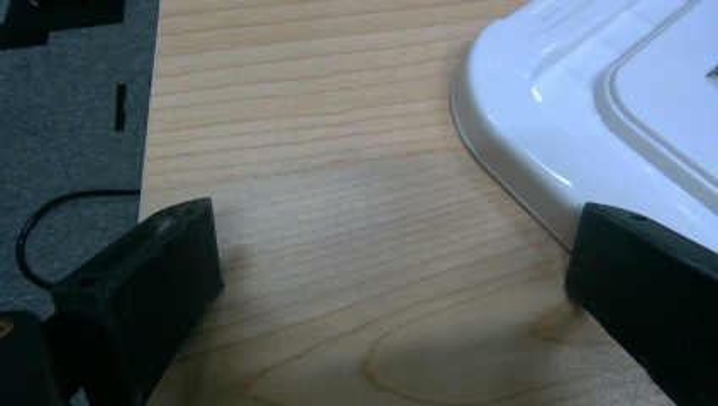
Of the spot at (332, 41) and the spot at (449, 237), the camera is farther from the spot at (332, 41).
Of the spot at (136, 32) and the spot at (378, 305), the one sitting further away is the spot at (136, 32).
The segment joining the spot at (136, 32) and the spot at (378, 305) has a length of 1200 millimeters.
Between the spot at (449, 237) and the spot at (332, 41), the distance is 85 millimeters.
In the real scene, the spot at (273, 178) and the spot at (332, 312) are separated by 44 millimeters, point to point.
The camera is separated from the spot at (332, 312) by 96 millimeters.
In camera coordinates, the spot at (273, 178) has a depth of 112 millimeters.
From the lens, the spot at (359, 381) is about 89 millimeters away.
